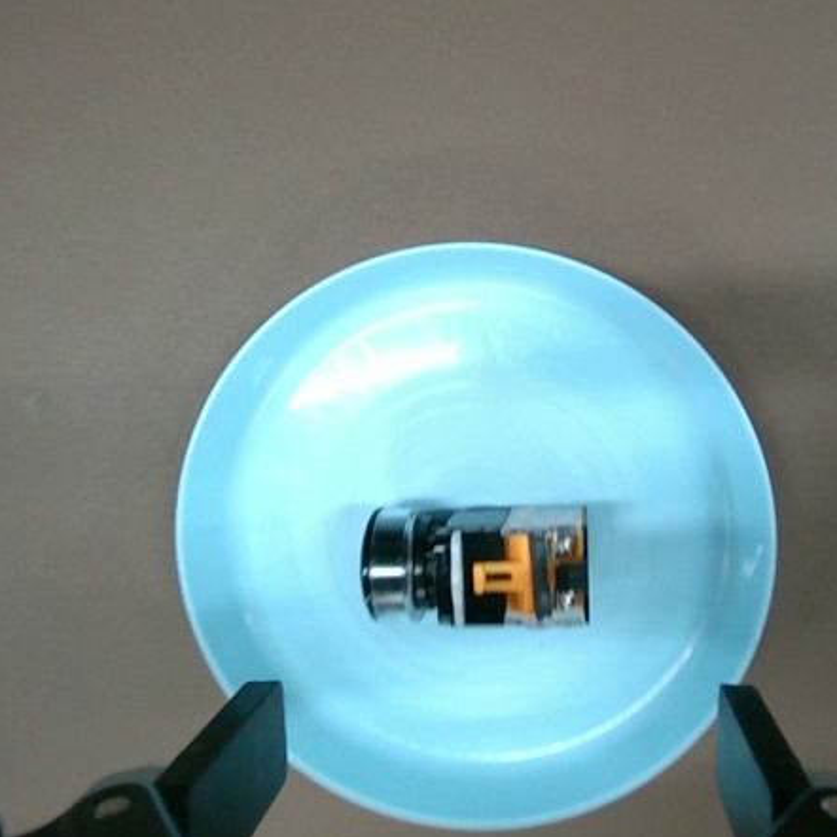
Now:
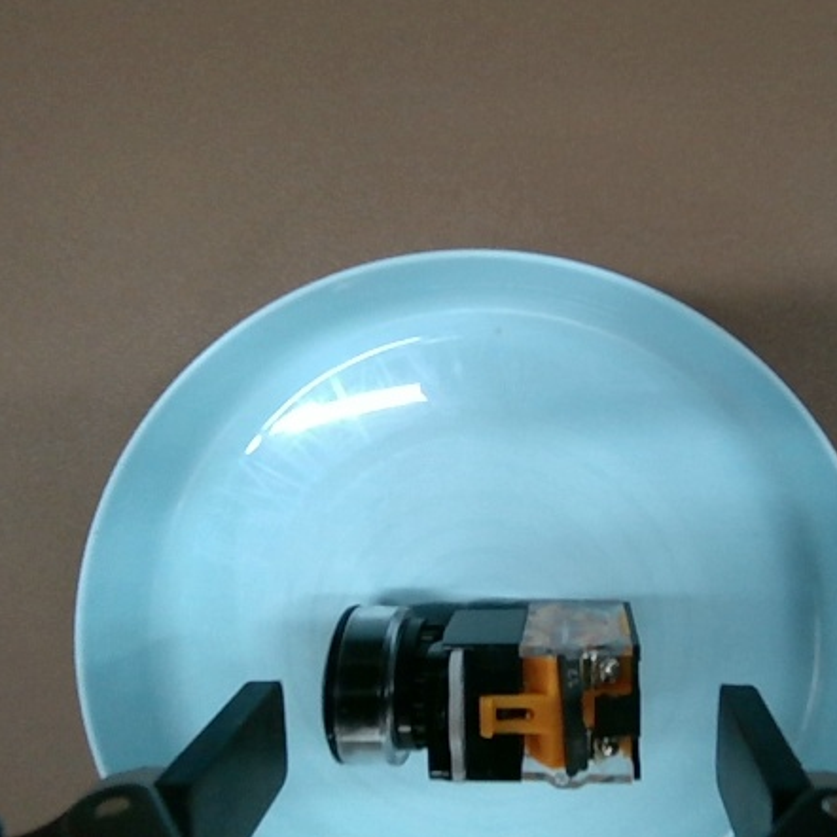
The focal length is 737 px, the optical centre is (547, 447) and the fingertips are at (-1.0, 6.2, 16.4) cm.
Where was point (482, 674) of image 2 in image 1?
[475, 550]
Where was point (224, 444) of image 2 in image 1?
[280, 391]
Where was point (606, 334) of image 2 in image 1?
[567, 305]
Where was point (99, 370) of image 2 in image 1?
[183, 336]
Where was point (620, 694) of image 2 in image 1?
[574, 562]
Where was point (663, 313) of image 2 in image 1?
[609, 289]
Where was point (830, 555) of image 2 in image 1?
[735, 473]
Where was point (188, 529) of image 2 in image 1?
[253, 458]
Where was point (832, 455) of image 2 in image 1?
[733, 398]
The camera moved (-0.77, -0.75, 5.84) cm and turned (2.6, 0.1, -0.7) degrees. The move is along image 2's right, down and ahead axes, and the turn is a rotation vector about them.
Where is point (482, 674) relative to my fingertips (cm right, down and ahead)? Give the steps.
Same point in image 1: (475, 550)
Lens distortion: small
Corrected for the turn = (475, 550) rotated by (-2.6, -0.1, 0.7) degrees = (472, 583)
Disparity in y = 583 - 674 = -91 px
Pixels from centre = 583 - 447 = 136 px
Depth = (focal length * move down - pixels from centre * move ahead) / disparity = (737 * (-0.75) - 136 * 5.84) / (-91) = (-552.75 - 794.24) / (-91) = -1346.99 / (-91) = 14.8 cm
Right of the camera = (x - centre x) * depth / focal length = (482 - 547) * 14.8 / 737 = -1.3 cm
Down from the camera = (y - centre y) * depth / focal length = (674 - 447) * 14.8 / 737 = 4.6 cm
From the fingertips = (right, down, depth) - fingertips = (-1.3, 4.6, 14.8) - (-1.0, 6.2, 16.4) = (-0.3, -1.6, -1.6) cm
Between the fingers? maybe
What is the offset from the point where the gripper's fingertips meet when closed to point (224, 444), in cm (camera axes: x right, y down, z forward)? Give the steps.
Same point in image 1: (280, 391)
Lens distortion: small
Corrected for the turn = (280, 391) rotated by (-2.6, -0.1, 0.7) degrees = (280, 421)
Disparity in x = 280 - 224 = 56 px
Pixels from centre = 280 - 547 = -267 px
Depth = (focal length * move right - pixels from centre * move ahead) / disparity = (737 * (-0.77) - (-267) * 5.84) / 56 = (-567.49 - (-1559.28)) / 56 = 991.79 / 56 = 17.7 cm
Right of the camera = (x - centre x) * depth / focal length = (224 - 547) * 17.7 / 737 = -7.8 cm
Down from the camera = (y - centre y) * depth / focal length = (444 - 447) * 17.7 / 737 = -0.1 cm
From the fingertips = (right, down, depth) - fingertips = (-7.8, -0.1, 17.7) - (-1.0, 6.2, 16.4) = (-6.8, -6.3, 1.3) cm
Between the fingers? no
